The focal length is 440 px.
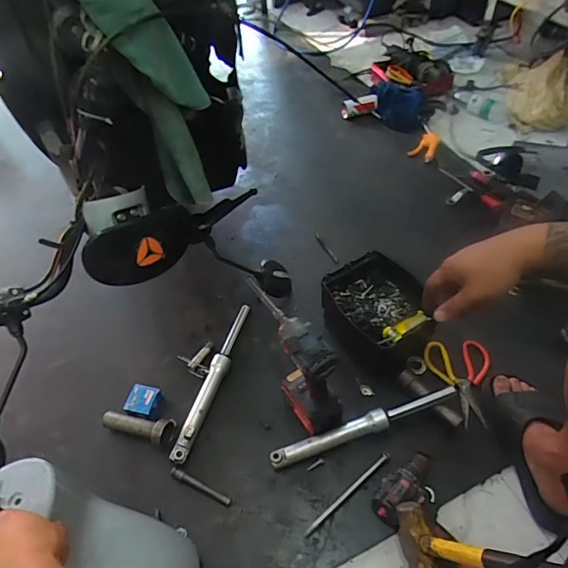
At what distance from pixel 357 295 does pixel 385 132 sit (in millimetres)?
897

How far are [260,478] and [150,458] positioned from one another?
9.00 inches

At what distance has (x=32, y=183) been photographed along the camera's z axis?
1.407 metres

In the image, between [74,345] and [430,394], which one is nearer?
[430,394]

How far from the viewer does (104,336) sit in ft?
3.358

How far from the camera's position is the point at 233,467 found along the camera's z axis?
866 millimetres

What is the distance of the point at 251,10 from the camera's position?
214.0 cm

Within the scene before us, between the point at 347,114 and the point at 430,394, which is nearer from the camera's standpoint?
the point at 430,394

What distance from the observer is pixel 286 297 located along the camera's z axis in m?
1.119

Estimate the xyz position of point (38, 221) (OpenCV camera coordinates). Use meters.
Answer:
(-0.731, -0.185, 1.298)

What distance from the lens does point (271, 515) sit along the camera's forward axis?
2.645 ft

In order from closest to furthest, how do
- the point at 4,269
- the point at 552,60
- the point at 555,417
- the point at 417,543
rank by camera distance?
the point at 417,543 → the point at 555,417 → the point at 4,269 → the point at 552,60

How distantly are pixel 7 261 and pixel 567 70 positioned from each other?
2243 millimetres

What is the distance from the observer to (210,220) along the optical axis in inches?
36.78

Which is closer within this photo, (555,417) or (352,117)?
(555,417)

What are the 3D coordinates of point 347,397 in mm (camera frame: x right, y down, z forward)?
(136, 243, 933)

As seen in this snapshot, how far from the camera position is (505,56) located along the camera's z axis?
2.408 meters

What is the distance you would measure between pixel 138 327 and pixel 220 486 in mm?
414

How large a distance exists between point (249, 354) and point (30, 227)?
0.791m

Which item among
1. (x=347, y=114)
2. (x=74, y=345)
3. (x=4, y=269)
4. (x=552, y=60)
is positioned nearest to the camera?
(x=74, y=345)

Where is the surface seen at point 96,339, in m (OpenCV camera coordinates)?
(-0.439, 0.130, 1.020)

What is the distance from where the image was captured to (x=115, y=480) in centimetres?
88.2

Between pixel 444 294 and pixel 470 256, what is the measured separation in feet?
0.312
